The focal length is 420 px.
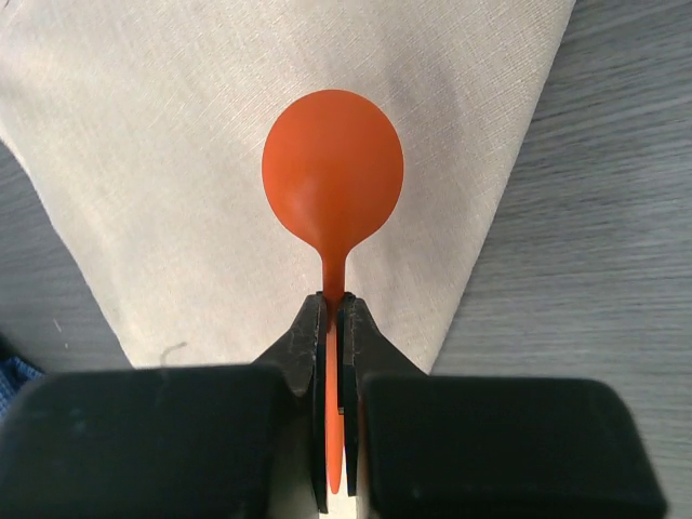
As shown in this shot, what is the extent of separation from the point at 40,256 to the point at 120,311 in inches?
3.49

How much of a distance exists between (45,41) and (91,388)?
28.3cm

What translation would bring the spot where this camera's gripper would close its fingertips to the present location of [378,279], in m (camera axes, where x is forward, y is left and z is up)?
(0.035, -0.016, 0.009)

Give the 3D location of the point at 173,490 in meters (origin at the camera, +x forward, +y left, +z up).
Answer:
(0.030, 0.013, -0.017)

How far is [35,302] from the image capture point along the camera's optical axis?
0.338 m

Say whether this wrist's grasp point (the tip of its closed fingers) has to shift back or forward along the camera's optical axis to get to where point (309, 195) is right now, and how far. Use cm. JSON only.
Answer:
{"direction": "back", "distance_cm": 3.0}

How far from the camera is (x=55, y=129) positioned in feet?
0.836

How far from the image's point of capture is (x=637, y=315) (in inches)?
5.77

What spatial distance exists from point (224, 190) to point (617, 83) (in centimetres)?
16.6

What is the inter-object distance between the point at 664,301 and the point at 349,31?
14.6cm

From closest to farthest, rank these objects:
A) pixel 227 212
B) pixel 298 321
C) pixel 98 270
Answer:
pixel 298 321 → pixel 227 212 → pixel 98 270

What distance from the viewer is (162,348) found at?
27.6cm

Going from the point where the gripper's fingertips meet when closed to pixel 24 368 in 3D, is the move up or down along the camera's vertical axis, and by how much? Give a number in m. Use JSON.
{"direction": "down", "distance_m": 0.079}

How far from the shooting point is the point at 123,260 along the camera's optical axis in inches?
10.41

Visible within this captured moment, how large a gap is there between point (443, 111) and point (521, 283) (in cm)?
7.0

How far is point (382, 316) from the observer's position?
0.189m

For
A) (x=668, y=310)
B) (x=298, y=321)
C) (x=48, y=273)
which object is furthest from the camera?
(x=48, y=273)

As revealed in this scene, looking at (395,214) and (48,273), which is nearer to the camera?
(395,214)

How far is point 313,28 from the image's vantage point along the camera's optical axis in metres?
0.162

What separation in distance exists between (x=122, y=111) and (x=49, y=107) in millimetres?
66

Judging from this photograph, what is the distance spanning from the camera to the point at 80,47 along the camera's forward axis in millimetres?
223

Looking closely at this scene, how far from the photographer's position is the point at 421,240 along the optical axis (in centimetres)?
16.9

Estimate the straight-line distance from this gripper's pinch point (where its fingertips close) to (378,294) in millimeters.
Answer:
41

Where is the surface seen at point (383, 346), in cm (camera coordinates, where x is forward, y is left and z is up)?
(9.8, -0.8, -2.0)

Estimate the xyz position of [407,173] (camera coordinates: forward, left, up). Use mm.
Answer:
(163, -23, 33)

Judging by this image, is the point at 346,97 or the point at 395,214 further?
the point at 395,214

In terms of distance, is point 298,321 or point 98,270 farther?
point 98,270
